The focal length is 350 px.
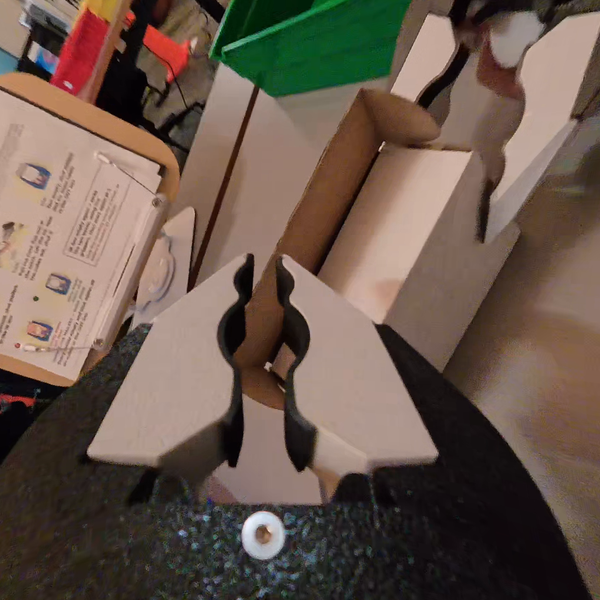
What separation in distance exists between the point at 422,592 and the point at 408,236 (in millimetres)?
154

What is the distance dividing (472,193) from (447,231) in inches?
0.95

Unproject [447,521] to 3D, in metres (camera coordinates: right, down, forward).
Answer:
(0.023, 0.035, 0.058)

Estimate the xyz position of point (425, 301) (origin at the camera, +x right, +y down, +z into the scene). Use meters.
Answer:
(0.066, 0.000, 0.196)

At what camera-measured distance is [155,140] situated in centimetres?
42.6

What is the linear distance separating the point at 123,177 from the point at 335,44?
281mm

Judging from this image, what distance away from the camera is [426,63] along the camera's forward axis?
0.198 m

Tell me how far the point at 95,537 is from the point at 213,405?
0.029 meters

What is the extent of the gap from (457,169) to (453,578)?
17.0 centimetres

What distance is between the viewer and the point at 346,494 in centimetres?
6.0

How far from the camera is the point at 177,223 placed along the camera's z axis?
0.594m

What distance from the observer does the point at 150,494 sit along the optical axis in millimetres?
58

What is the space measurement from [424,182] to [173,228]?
513 mm

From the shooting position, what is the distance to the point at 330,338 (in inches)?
3.66

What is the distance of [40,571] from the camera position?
0.044 metres

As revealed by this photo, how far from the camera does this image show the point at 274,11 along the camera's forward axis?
0.466 m

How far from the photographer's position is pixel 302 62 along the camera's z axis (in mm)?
389

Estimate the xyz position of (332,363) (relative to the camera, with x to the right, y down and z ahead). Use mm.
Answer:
(7, 15, 85)
